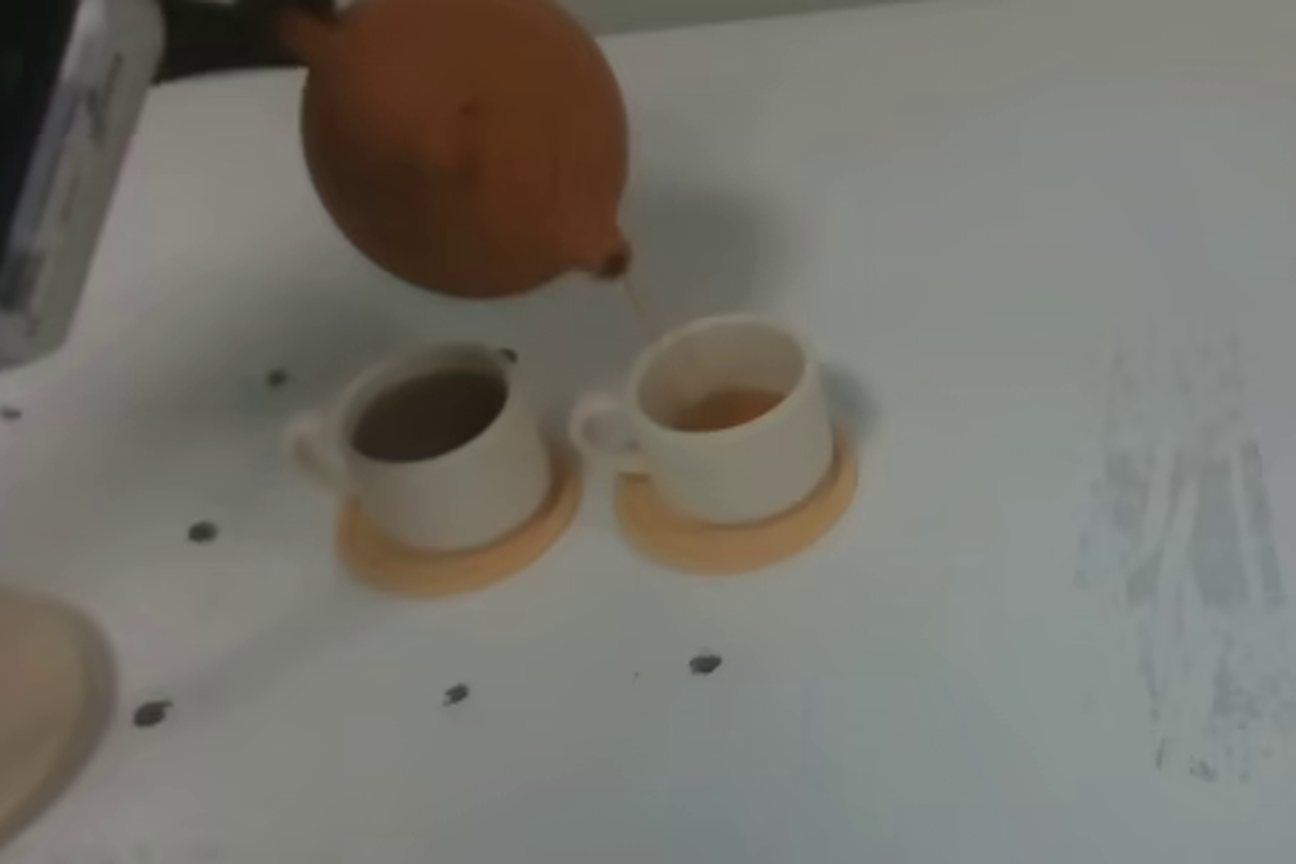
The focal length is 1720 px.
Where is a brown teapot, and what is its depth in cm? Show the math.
Location: (464, 110)
Edge pixels: (307, 165), (621, 102)
Span in pixels = sqrt((621 - 307)^2 + (165 - 102)^2) = 320 px
Actual span: about 7.9 cm
Depth = focal length * actual span / span in pixels = 1720 * 7.9 / 320 = 42.5 cm
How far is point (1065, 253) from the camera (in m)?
0.58
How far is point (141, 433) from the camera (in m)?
0.58
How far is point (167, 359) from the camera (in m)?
0.61
